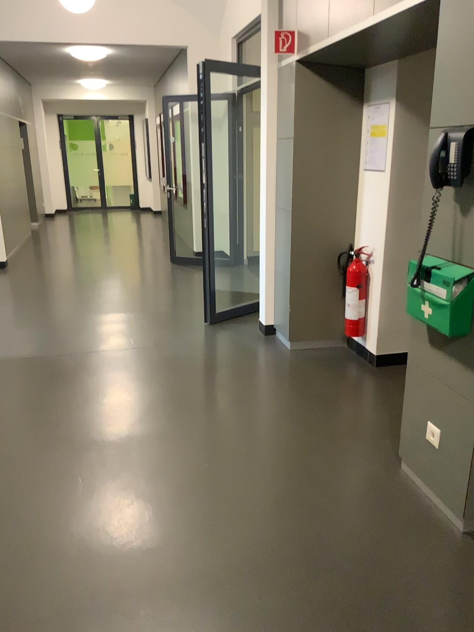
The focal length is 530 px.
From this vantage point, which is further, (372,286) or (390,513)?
(372,286)

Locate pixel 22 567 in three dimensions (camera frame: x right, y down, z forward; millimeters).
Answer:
(-812, 983, 1997)

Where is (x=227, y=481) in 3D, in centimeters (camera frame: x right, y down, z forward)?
(-4, 82, 249)

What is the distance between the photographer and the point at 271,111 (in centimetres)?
394

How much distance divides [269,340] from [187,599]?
2.68 m

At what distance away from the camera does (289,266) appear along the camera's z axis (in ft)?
13.2

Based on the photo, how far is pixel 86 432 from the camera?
294 centimetres

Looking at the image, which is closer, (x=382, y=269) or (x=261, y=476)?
(x=261, y=476)

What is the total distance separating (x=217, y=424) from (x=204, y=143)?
246 cm

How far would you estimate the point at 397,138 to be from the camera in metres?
3.36

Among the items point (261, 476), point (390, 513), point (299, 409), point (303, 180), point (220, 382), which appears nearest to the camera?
point (390, 513)

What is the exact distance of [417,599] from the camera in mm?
1843

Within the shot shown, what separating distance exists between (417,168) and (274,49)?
1.27m

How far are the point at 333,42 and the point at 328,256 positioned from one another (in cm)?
152

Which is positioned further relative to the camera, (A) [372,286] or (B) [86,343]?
(B) [86,343]

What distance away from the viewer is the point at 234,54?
464cm

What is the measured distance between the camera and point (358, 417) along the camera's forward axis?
309 centimetres

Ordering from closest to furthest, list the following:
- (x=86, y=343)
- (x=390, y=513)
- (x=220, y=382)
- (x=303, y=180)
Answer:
(x=390, y=513), (x=220, y=382), (x=303, y=180), (x=86, y=343)

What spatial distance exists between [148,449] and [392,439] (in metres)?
1.32

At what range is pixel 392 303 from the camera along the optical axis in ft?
12.1

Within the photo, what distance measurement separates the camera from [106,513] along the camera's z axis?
89.6 inches

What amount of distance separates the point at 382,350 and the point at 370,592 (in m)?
2.16

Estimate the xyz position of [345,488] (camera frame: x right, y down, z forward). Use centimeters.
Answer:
(51, 83, 243)
